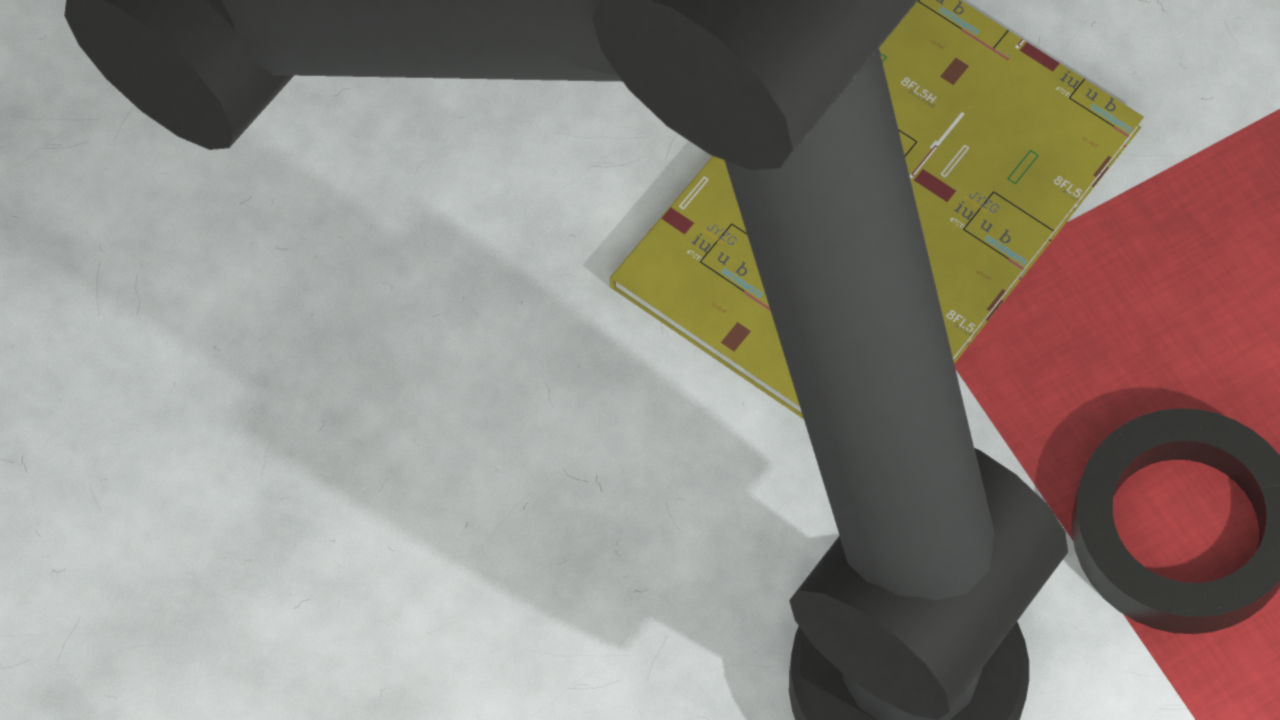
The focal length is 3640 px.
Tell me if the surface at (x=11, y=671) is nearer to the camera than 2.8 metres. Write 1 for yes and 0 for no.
1
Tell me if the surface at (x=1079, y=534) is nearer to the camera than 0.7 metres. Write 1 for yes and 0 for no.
0
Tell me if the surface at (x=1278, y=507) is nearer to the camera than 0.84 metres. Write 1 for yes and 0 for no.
0
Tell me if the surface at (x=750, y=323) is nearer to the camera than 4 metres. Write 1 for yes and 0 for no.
1
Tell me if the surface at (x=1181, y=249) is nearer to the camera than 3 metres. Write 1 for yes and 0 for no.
1
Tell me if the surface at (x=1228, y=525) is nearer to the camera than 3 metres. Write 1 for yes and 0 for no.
1
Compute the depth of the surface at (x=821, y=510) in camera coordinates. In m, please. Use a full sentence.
The distance from the camera to the surface at (x=821, y=510) is 1.82 metres.
